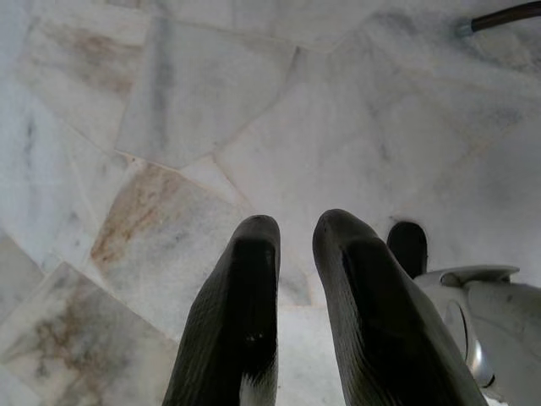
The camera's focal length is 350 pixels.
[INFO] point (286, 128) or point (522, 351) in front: Point (522, 351).
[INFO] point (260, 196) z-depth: 73.2 cm.
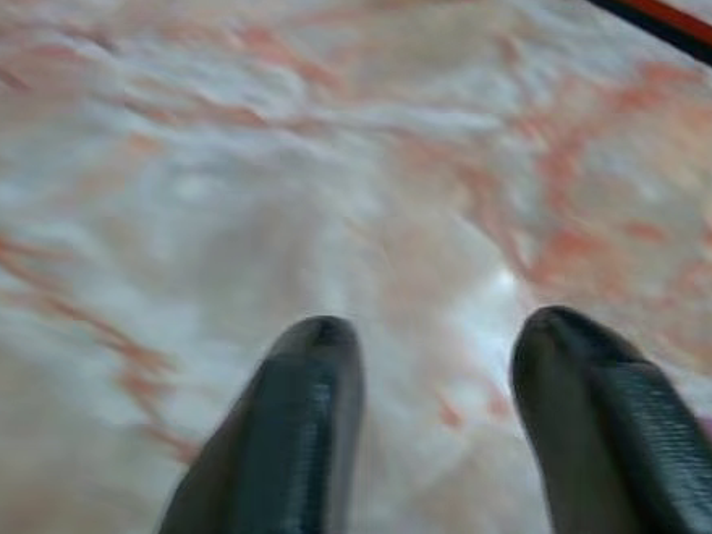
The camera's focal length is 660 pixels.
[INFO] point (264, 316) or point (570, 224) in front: Point (264, 316).
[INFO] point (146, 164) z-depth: 42.5 cm.
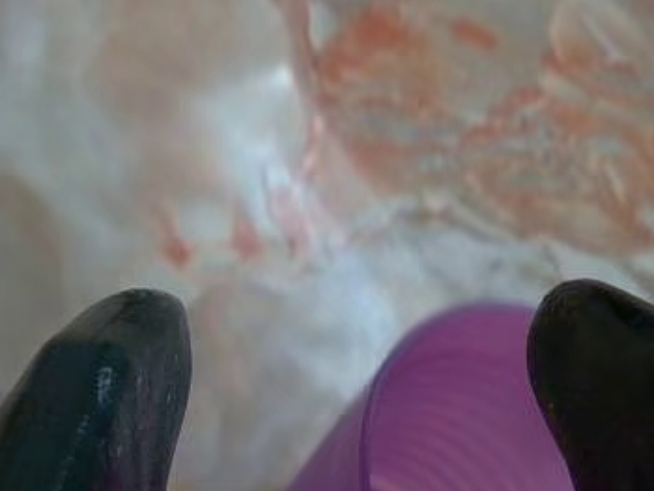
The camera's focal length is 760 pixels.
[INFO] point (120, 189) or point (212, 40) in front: Point (120, 189).
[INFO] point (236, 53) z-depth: 29.0 cm.
